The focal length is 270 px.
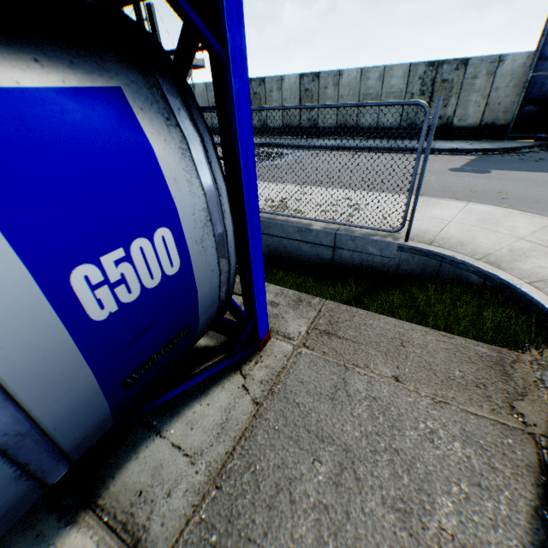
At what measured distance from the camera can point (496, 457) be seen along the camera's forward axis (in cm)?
203

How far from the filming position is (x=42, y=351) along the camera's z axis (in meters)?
1.13

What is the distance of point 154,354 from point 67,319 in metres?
0.67

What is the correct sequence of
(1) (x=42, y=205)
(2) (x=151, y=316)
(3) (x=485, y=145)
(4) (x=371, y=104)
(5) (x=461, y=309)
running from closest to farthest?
(1) (x=42, y=205) → (2) (x=151, y=316) → (5) (x=461, y=309) → (4) (x=371, y=104) → (3) (x=485, y=145)

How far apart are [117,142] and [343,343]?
8.81 feet

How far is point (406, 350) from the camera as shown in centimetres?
290

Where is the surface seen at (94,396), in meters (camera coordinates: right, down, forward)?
(-0.94, 0.65, 1.44)

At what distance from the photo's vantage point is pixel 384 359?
2.83 m

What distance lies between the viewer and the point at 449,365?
2.73 m

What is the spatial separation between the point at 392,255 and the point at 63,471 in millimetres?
5135

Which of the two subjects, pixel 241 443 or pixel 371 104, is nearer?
pixel 241 443

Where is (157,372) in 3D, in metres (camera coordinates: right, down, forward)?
(-0.83, 0.70, 1.95)

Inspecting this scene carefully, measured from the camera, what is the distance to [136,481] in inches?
79.3

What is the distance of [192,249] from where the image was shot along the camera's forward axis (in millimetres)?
1759

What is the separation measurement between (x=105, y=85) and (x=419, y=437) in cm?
306

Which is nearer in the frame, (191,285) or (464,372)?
(191,285)

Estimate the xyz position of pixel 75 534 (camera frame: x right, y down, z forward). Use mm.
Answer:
(-1287, 1693, 1779)

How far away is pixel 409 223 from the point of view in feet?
15.6

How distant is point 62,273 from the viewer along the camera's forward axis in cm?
114

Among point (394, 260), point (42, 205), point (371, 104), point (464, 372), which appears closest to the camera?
point (42, 205)

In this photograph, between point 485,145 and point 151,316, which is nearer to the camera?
point 151,316

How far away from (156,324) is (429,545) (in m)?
2.13

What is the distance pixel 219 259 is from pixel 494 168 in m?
12.0
